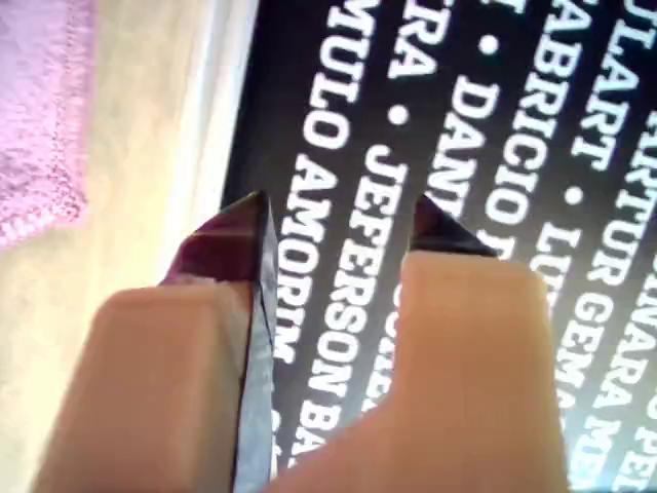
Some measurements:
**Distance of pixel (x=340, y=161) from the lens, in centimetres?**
34.7cm.

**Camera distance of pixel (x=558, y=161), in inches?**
13.8in.

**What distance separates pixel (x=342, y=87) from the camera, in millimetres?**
334mm.

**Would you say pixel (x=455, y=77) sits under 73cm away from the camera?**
Yes.

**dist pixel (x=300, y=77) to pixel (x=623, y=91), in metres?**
0.208m.

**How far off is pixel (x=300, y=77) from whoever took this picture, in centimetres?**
33.2cm.

